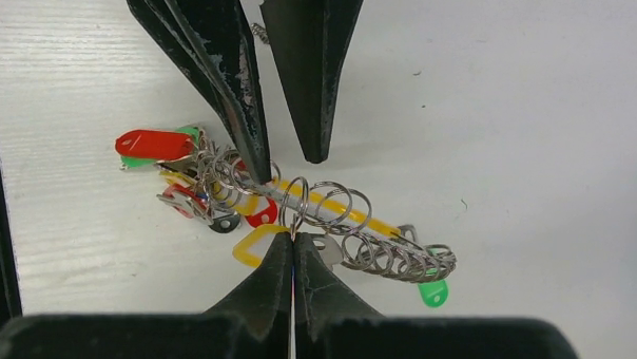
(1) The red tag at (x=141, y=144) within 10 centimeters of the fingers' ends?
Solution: No
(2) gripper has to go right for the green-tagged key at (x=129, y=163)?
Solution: No
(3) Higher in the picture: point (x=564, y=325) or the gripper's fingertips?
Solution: The gripper's fingertips are higher in the picture.
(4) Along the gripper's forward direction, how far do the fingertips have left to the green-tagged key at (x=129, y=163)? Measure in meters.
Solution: It's 0.085 meters.
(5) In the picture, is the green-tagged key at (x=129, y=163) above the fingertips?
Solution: Yes.
